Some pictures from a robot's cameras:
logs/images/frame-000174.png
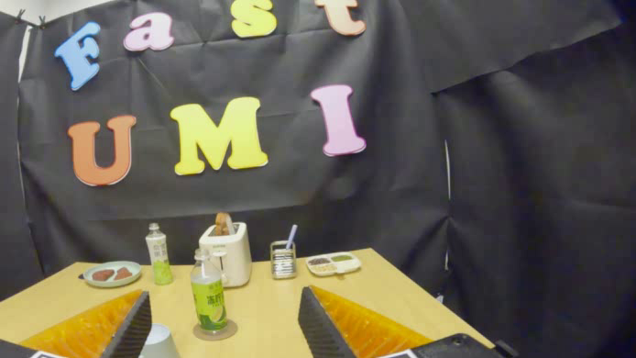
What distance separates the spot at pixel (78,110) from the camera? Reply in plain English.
Looking through the camera, the spot at pixel (78,110) is about 88.8 centimeters away.
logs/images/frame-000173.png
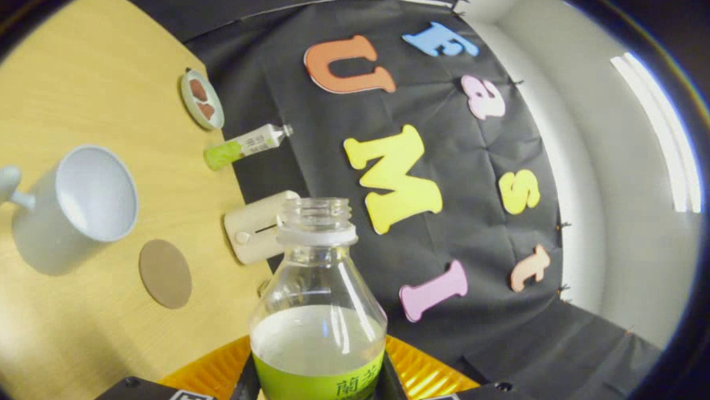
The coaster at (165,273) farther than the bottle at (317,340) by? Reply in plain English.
The range offset of the coaster at (165,273) beyond the bottle at (317,340) is 19.5 centimeters.
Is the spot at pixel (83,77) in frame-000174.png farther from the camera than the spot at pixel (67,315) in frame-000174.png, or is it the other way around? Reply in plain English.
Comparing how far the spot at pixel (83,77) in frame-000174.png and the spot at pixel (67,315) in frame-000174.png are from the camera, the farther is the spot at pixel (83,77) in frame-000174.png.
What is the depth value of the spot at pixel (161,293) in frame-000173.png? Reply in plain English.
The distance between the lens and the spot at pixel (161,293) in frame-000173.png is 24.5 centimeters.
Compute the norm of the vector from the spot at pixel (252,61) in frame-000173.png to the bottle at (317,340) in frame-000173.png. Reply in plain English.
Between the spot at pixel (252,61) in frame-000173.png and the bottle at (317,340) in frame-000173.png, the distance is 96.5 centimeters.
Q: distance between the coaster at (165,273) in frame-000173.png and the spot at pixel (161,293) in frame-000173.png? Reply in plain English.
Measured in 3D, the distance from the coaster at (165,273) in frame-000173.png to the spot at pixel (161,293) in frame-000173.png is 4.1 centimeters.
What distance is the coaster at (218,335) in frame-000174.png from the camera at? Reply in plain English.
The coaster at (218,335) in frame-000174.png appears at a camera distance of 50.7 centimeters.
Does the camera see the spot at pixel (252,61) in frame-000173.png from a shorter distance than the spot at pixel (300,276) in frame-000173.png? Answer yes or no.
No
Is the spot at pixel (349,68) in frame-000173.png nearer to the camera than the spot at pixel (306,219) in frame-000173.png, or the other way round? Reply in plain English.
In the depth comparison of the spot at pixel (306,219) in frame-000173.png and the spot at pixel (349,68) in frame-000173.png, the closer one is the spot at pixel (306,219) in frame-000173.png.
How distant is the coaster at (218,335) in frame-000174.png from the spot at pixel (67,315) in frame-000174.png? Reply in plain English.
Between the spot at pixel (67,315) in frame-000174.png and the coaster at (218,335) in frame-000174.png, the distance is 40.9 centimeters.
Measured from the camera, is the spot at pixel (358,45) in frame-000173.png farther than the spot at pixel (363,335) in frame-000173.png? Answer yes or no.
Yes
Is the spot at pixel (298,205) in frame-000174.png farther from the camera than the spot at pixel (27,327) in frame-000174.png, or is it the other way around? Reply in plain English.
Of the spot at pixel (298,205) in frame-000174.png and the spot at pixel (27,327) in frame-000174.png, the more distant from the viewpoint is the spot at pixel (298,205) in frame-000174.png.
